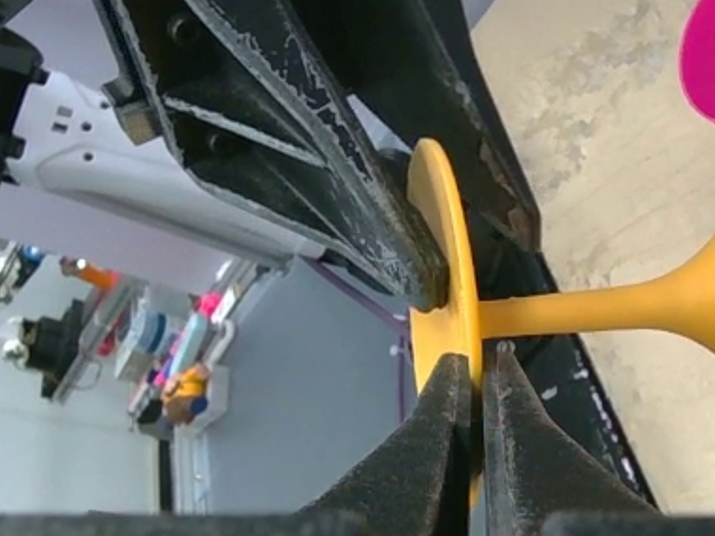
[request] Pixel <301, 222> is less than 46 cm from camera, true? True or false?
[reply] True.
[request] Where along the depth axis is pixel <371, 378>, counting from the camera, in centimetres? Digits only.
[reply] 72.6
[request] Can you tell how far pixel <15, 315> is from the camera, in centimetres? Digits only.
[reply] 175.6
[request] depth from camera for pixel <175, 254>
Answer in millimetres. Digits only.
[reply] 1133
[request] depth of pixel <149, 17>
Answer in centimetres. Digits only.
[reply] 18.4
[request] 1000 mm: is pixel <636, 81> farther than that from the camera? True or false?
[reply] False.
